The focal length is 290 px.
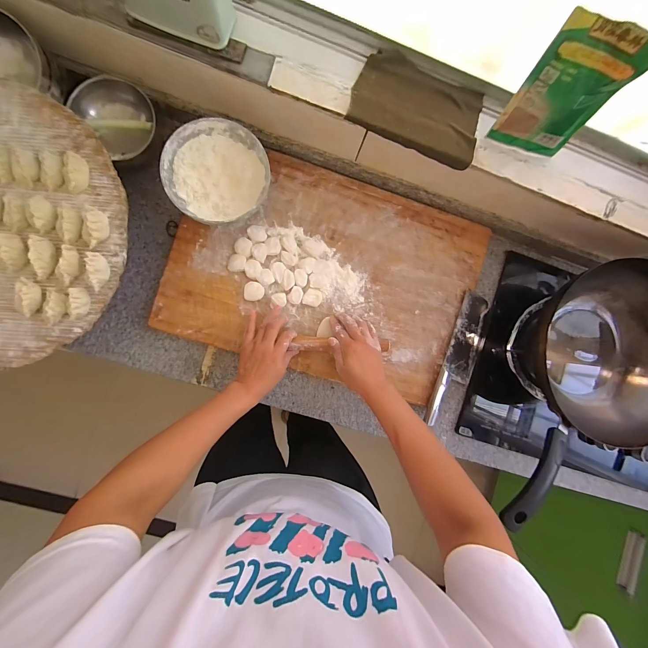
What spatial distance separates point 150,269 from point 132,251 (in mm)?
48

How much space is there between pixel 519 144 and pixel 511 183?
0.187 ft

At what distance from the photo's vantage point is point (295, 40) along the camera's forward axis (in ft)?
1.399

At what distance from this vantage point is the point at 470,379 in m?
0.605

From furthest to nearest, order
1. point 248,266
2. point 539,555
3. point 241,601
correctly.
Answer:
point 539,555
point 248,266
point 241,601

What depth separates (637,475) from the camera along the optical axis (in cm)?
135.7

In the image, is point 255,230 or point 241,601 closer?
point 241,601

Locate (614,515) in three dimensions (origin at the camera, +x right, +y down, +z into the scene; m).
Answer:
(0.851, 0.562, 0.846)

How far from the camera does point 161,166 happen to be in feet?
1.526

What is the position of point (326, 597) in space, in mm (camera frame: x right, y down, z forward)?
(2, 231, 243)

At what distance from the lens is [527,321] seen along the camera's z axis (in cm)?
61.0

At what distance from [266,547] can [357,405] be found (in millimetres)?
340

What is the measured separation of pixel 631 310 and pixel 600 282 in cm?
10.8

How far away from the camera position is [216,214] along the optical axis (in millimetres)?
510

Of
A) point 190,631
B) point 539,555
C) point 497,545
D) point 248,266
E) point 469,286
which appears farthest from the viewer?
point 539,555

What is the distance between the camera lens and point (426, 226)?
58.0cm

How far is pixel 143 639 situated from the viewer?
20.3cm

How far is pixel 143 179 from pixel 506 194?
2.228 feet

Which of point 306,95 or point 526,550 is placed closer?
point 306,95

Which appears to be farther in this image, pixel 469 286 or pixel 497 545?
pixel 469 286

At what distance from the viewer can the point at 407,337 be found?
22.71 inches

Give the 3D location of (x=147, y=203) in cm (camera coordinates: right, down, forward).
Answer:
(-33.5, -22.8, 54.8)

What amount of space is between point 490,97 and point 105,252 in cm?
64.8
